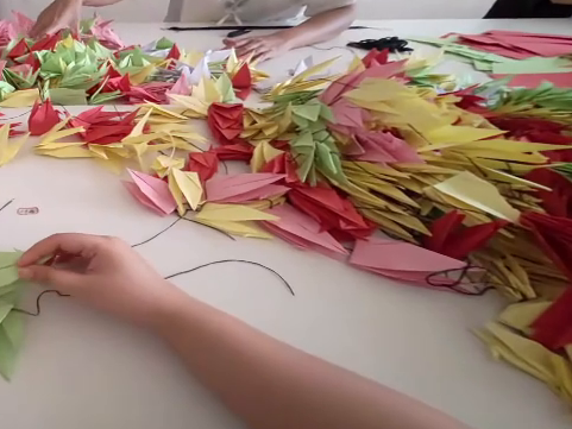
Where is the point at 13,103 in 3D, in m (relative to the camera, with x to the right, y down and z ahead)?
(-0.348, -0.209, 0.432)

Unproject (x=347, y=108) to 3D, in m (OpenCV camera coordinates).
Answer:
(0.064, -0.157, 0.505)

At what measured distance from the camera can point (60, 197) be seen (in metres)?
0.35

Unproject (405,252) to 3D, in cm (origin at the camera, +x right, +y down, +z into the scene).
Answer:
(8.5, 3.8, 42.3)

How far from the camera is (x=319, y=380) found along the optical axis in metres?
0.24

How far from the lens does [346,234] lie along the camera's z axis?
428mm

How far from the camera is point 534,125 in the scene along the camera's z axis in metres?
0.60

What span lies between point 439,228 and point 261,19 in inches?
36.08

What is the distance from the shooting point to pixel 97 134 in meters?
0.44

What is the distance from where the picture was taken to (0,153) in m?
0.34

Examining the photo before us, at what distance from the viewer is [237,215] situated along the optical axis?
394 millimetres

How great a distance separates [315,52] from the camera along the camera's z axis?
91.1cm

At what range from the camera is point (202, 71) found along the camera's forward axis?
1.963ft

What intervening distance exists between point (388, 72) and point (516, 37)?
78.6cm
